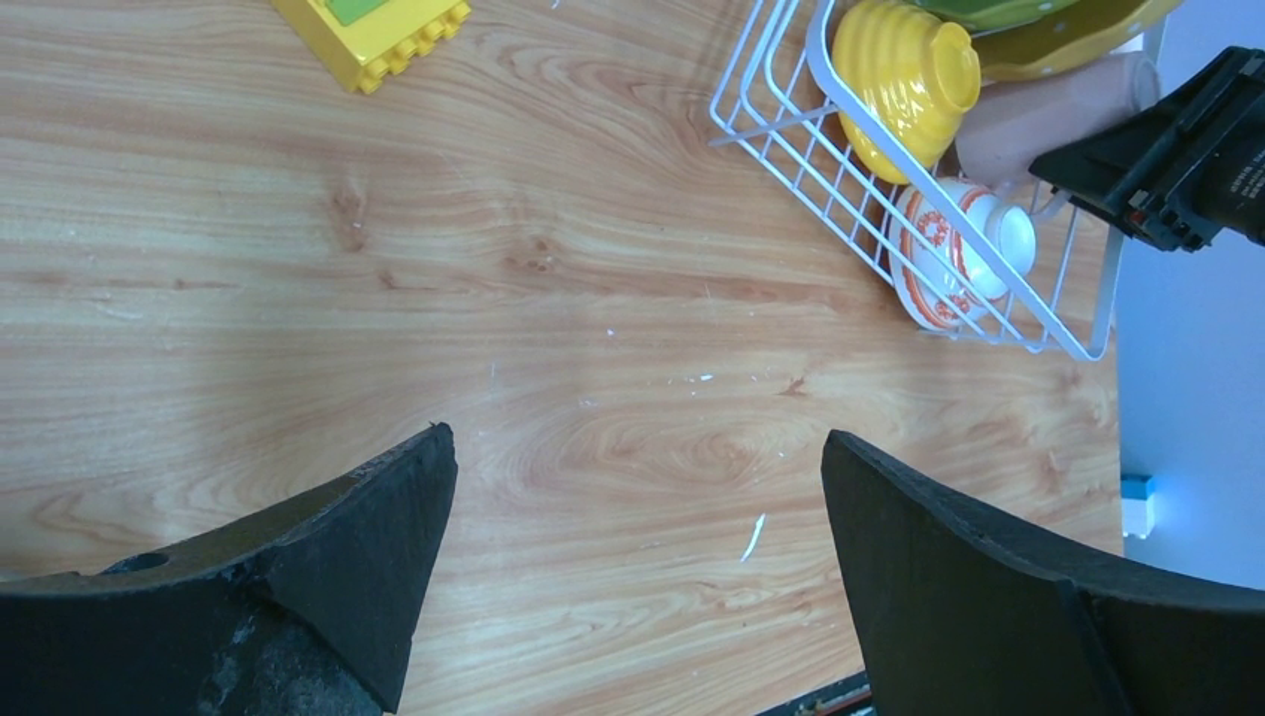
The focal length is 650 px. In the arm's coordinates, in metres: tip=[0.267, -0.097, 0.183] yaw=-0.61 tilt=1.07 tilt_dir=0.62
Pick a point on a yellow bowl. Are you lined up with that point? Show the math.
Yellow bowl: at (903, 55)
Going straight down, the gripper lands at: (436, 426)
Offset right in the picture ≈ 0.257 m
Offset up in the picture ≈ 0.232 m
Picture right, in the arm's axes = (cos(yaw), sin(yaw)) = (cos(-0.61), sin(-0.61)) = (0.820, -0.573)
Picture up, in the arm's axes = (-sin(yaw), cos(yaw)) = (0.573, 0.820)
Move = offset right × picture right + offset up × picture up = 0.257 × (0.820, -0.573) + 0.232 × (0.573, 0.820) = (0.344, 0.043) m
New position = tip + move = (0.267, -0.097) + (0.344, 0.043) = (0.611, -0.054) m
Distance to move = √(0.344² + 0.043²) = 0.347 m
Lined up (within 0.02 m)? 0.347 ≥ 0.02, so no
